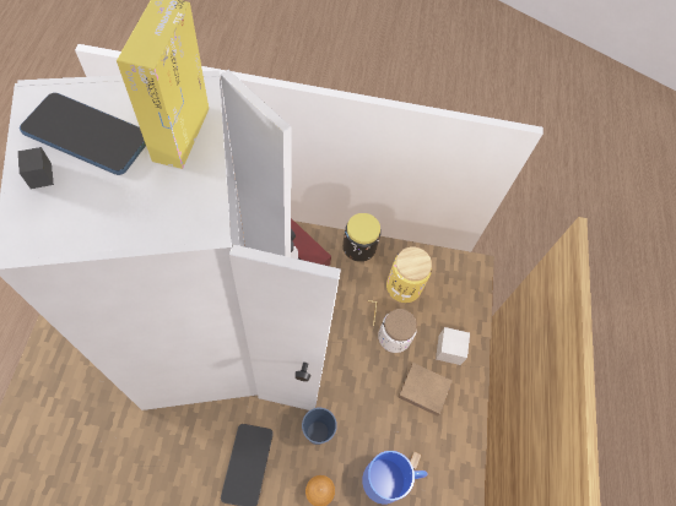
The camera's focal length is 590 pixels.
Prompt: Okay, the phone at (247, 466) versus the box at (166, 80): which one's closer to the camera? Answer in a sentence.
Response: When the phone at (247, 466) and the box at (166, 80) are compared by distance to the camera, the closer is the box.

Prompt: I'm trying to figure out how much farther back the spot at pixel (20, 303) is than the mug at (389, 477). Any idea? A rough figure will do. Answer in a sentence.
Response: Along the optical axis, the spot at pixel (20, 303) lies beyond the mug at (389, 477) by 3 feet.

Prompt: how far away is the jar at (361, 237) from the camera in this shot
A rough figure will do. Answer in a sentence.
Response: The jar at (361, 237) has a depth from the camera of 5 feet.

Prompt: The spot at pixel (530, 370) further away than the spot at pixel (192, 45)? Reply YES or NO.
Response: YES

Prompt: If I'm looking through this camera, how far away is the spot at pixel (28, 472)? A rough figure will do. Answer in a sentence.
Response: The spot at pixel (28, 472) sits 4 feet from the camera.

